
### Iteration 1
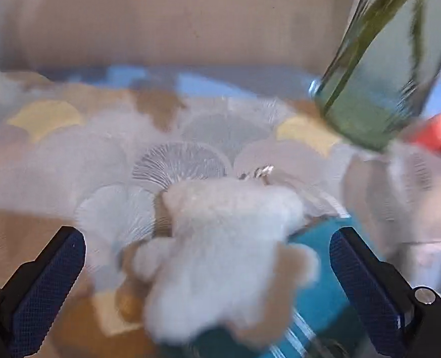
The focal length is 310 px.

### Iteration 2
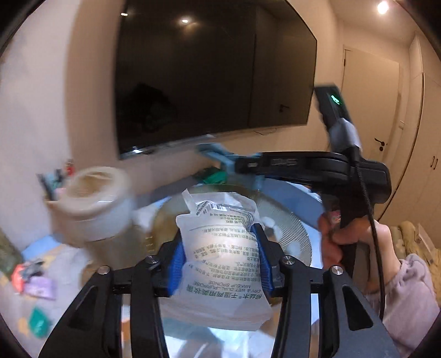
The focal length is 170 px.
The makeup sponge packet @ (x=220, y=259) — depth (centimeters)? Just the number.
9.1
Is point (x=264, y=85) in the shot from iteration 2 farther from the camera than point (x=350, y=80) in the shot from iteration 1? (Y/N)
Y
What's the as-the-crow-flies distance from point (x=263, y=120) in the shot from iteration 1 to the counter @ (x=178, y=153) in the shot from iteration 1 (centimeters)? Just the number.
6.5
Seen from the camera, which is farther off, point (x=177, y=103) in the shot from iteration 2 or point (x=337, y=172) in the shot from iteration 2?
point (x=177, y=103) in the shot from iteration 2
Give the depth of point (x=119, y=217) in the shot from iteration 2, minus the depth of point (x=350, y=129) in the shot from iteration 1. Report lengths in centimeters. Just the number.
-10.2
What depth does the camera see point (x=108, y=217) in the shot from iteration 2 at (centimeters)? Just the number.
10.0
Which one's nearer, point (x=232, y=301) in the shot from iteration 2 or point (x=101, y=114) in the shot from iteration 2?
point (x=232, y=301) in the shot from iteration 2
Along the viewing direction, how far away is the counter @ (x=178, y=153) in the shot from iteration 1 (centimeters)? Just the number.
18.6
